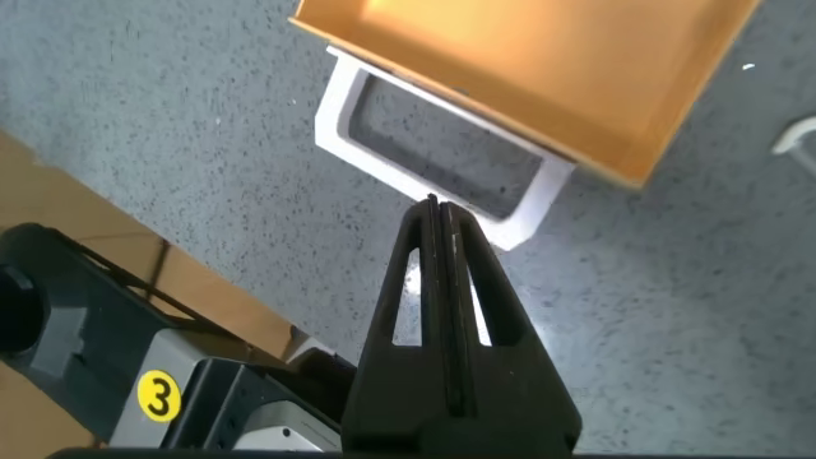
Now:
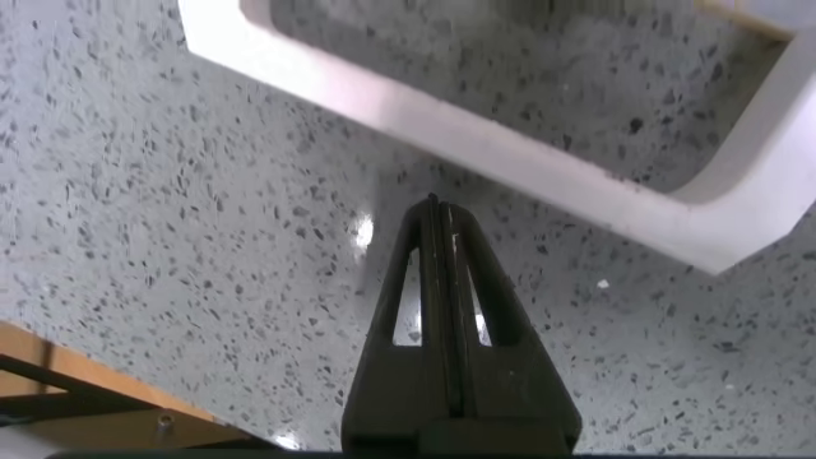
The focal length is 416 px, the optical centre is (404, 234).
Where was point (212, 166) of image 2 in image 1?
[311, 191]
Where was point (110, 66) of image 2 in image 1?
[275, 142]
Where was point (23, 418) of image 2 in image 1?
[176, 325]
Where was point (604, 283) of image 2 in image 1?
hidden
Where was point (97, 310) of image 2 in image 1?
[242, 257]
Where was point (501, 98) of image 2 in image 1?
[443, 173]
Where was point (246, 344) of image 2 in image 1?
[313, 283]
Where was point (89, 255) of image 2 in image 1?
[245, 229]
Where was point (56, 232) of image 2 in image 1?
[232, 216]
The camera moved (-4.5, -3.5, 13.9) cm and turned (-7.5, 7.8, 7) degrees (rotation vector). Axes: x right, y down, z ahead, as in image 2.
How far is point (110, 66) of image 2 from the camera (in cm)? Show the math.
Same point in image 1: (275, 142)
Lens distortion: small
With the camera's turn undone = (275, 142) rotated by (7.5, -7.8, -7) degrees = (188, 98)
Parallax in x = 188 - 110 = 78 px
Pixels from centre = 188 - 404 = -216 px
Depth = (focal length * move right - pixels from centre * move ahead) / parallax = (416 * (-4.5) - (-216) * 13.9) / 78 = (-1872 - (-3002.4)) / 78 = 1130.4 / 78 = 14.5 cm
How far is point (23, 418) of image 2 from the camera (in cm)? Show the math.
Same point in image 1: (176, 325)
Lens distortion: small
With the camera's turn undone = (176, 325) rotated by (7.5, -7.8, -7) degrees = (114, 307)
Parallax in y = 307 - 418 = -111 px
Pixels from centre = 307 - 234 = 73 px
Depth = (focal length * move down - pixels from centre * move ahead) / parallax = (416 * (-3.5) - 73 * 13.9) / (-111) = (-1456 - 1014.7) / (-111) = -2470.7 / (-111) = 22.3 cm
